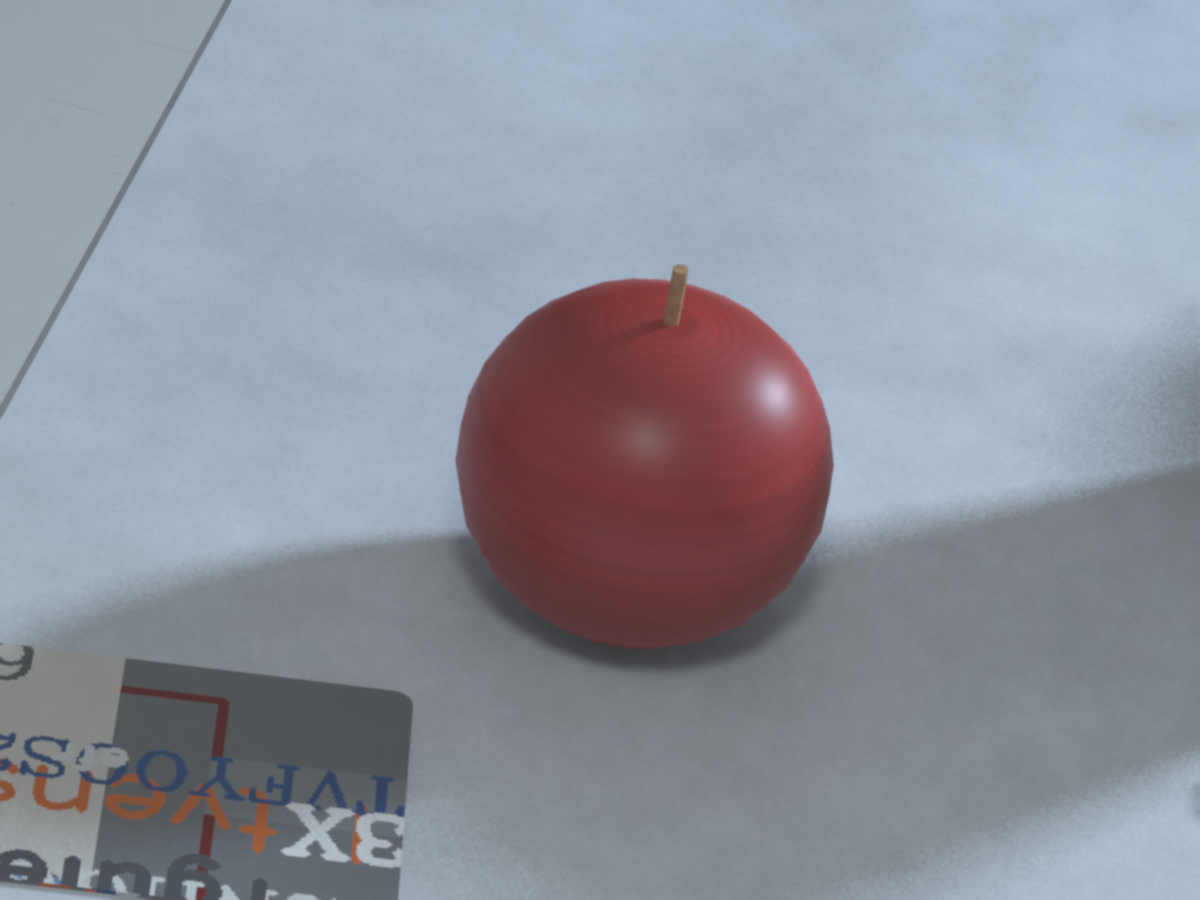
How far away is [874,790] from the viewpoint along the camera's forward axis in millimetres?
724

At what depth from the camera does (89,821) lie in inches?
27.19

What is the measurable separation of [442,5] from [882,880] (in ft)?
0.83

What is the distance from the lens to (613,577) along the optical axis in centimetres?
71.4

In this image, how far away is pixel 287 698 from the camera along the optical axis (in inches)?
28.35

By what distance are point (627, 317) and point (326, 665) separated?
7.3 cm

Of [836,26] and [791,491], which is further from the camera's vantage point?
[836,26]

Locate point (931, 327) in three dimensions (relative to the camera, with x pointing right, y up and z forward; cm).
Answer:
(6.0, 2.2, 83.1)

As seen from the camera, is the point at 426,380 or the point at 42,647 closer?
the point at 42,647

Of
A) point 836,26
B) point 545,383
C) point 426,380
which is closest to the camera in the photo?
point 545,383

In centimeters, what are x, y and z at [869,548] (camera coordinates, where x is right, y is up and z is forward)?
(4.5, -1.7, 77.5)

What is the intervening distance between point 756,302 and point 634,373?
12.0 centimetres

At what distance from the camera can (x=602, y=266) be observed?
831mm

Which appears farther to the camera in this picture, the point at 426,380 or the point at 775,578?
the point at 426,380

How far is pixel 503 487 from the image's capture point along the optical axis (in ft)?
2.36

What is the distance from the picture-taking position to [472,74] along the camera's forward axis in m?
0.88

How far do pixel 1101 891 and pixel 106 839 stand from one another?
154 millimetres

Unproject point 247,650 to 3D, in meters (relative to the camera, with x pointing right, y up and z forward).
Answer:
(-0.056, -0.032, 0.730)

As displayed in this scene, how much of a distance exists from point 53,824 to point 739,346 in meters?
0.13

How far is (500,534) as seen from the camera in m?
0.72

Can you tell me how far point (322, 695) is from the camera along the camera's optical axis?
2.369 ft

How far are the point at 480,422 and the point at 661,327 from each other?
0.106 feet

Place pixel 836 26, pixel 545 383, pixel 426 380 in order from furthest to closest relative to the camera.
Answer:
1. pixel 836 26
2. pixel 426 380
3. pixel 545 383
